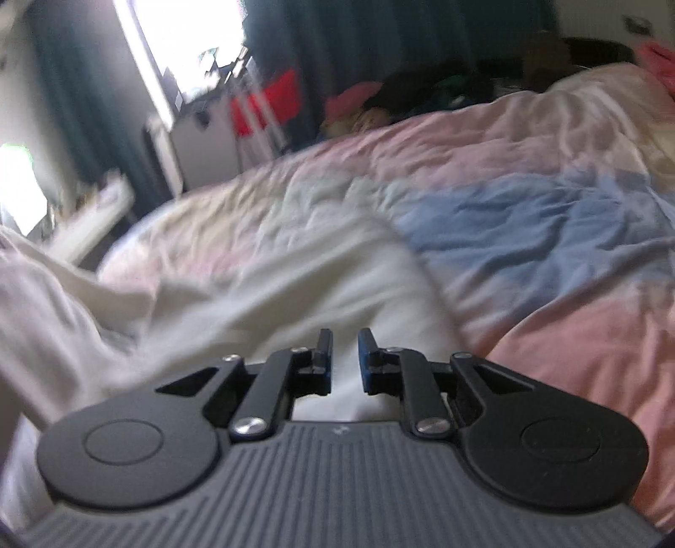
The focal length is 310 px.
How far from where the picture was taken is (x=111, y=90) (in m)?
1.36

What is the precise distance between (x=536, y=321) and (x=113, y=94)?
235.6 cm

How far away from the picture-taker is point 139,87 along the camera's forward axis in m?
1.40

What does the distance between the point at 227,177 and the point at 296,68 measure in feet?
2.48

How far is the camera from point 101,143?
148.9cm

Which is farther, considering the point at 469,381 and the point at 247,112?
the point at 247,112

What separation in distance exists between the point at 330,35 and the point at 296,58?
21.3 cm

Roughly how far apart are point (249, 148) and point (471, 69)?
124.7 cm

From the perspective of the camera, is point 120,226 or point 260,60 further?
point 120,226

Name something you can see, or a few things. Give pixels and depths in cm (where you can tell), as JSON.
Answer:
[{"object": "bedspread", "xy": [527, 236], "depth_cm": 26.4}, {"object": "white garment", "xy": [270, 304]}]

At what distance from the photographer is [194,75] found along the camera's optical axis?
4.730 ft

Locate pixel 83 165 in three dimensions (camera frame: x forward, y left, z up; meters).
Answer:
(1.523, 1.811, 0.739)

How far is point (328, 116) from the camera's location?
140.4cm

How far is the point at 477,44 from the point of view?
4.128ft

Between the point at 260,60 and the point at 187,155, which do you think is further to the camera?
the point at 187,155

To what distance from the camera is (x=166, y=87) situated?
1.46 m

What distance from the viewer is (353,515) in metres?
0.04

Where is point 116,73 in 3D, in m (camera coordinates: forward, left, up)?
(1.310, 1.476, 1.291)
